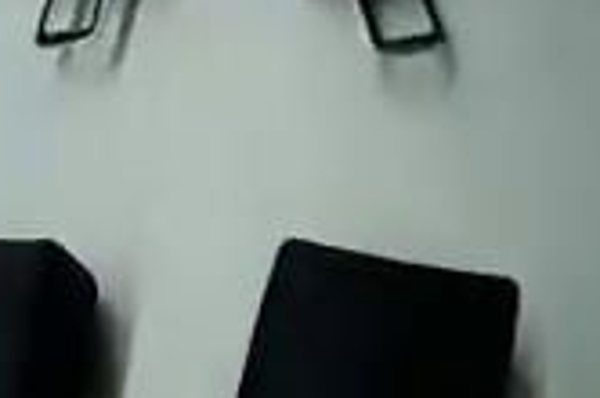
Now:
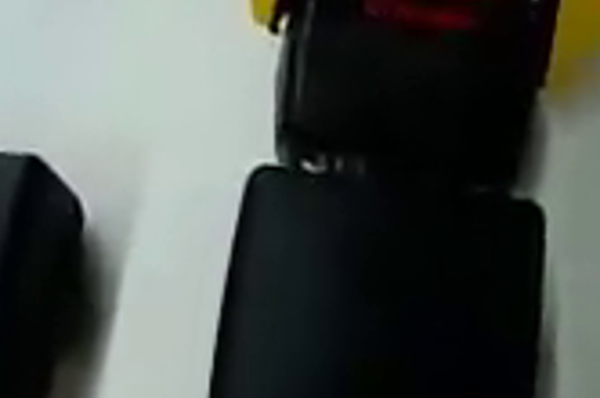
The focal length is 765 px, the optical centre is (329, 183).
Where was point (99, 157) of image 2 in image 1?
[107, 238]
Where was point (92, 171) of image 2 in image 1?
[101, 252]
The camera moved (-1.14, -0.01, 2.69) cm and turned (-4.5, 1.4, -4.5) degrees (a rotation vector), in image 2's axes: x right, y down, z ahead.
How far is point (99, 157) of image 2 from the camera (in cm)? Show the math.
In image 1: (107, 238)
Lens distortion: too large to triangulate
Depth ~ 16.8 cm
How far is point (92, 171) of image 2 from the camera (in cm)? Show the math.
In image 1: (101, 252)
Lens distortion: too large to triangulate
Depth ~ 16.7 cm
